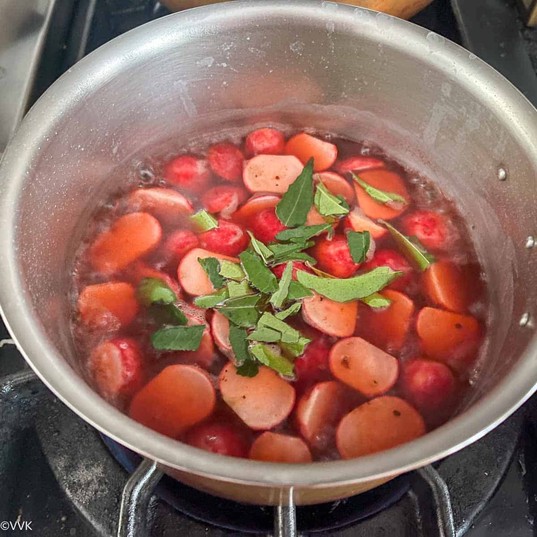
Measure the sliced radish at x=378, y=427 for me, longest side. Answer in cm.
3.2

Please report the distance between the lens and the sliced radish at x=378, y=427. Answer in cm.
30.2

